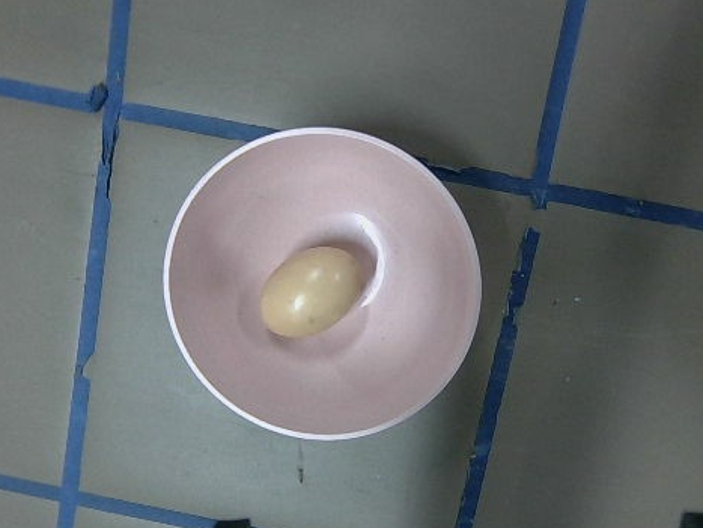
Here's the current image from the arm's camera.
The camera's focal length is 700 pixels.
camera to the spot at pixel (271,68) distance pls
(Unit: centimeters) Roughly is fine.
around 38 centimeters
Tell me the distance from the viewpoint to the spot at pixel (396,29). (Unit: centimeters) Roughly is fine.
around 37 centimeters
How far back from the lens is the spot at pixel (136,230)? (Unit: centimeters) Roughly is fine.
around 41 centimeters
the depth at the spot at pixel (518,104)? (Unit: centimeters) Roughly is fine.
around 37 centimeters
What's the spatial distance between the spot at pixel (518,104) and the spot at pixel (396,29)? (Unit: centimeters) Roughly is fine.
around 8 centimeters
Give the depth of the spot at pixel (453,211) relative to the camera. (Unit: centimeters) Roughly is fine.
around 32 centimeters
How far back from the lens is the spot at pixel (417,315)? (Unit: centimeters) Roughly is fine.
around 38 centimeters
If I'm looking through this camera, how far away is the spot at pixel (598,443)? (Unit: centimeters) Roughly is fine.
around 39 centimeters
